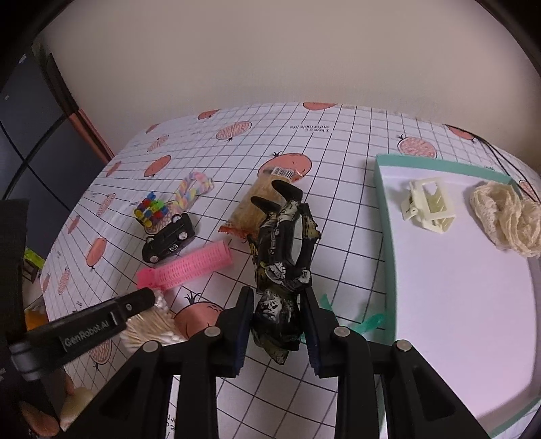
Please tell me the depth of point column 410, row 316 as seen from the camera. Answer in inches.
5 inches from the camera.

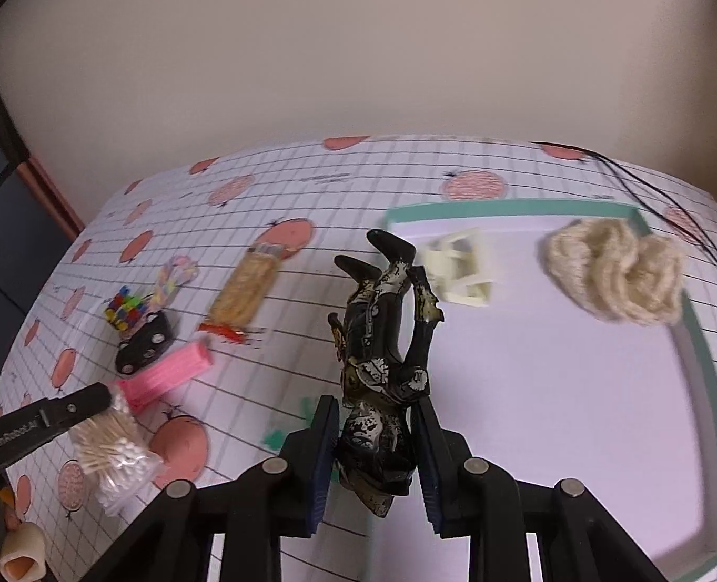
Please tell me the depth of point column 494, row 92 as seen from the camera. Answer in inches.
13 inches from the camera.

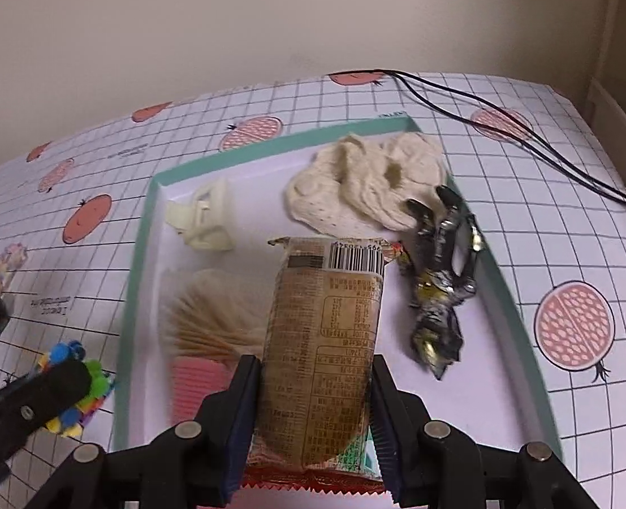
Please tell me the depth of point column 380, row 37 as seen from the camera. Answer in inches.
15 inches from the camera.

